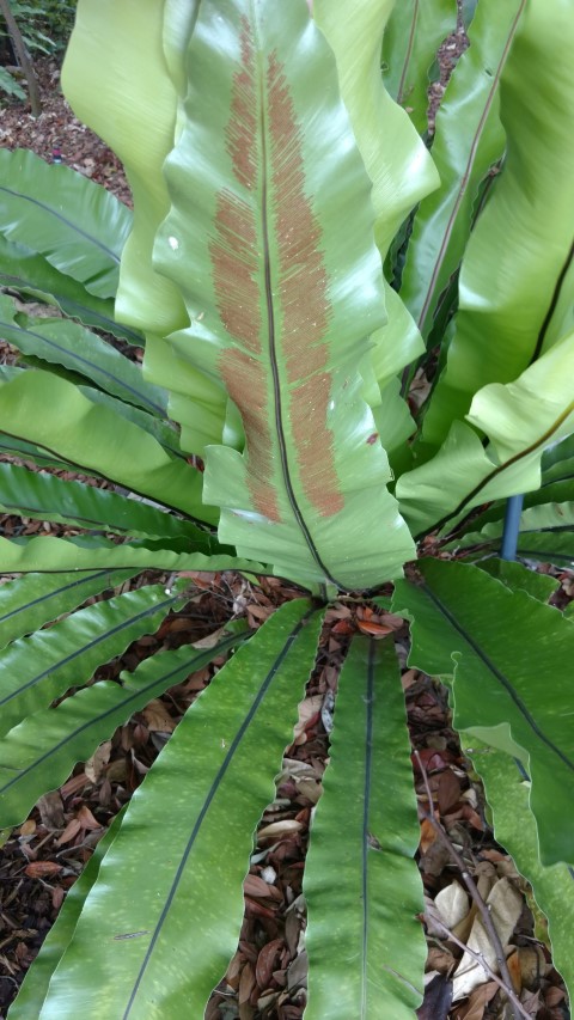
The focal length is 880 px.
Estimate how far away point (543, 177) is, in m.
0.778
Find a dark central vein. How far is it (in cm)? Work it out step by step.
Position in the image: (274, 361)
Endpoints: (260, 92), (339, 587)
Size in pixels = √((339 − 260)² + (587 − 92)²) = 501 px
Actual size ≈ 44.2 cm
Depth = focal length × actual size ÷ size in pixels = 880 × 44.2 ÷ 501 = 77.6 cm
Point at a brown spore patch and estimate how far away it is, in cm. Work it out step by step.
Position in the image: (303, 301)
Endpoints: (274, 54), (324, 513)
Size in pixels = √((324 − 274)² + (513 − 54)²) = 462 px
Actual size ≈ 37.3 cm
Depth = focal length × actual size ÷ size in pixels = 880 × 37.3 ÷ 462 = 71.0 cm
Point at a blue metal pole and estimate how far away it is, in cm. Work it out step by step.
Position in the image: (511, 527)
Endpoints: (507, 559), (516, 496)
Size in pixels = √((516 − 507)² + (559 − 496)²) = 64 px
Actual size ≈ 7.7 cm
Depth = focal length × actual size ÷ size in pixels = 880 × 7.7 ÷ 64 = 105.9 cm
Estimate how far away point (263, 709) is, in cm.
103.5
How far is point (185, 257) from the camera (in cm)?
68.7
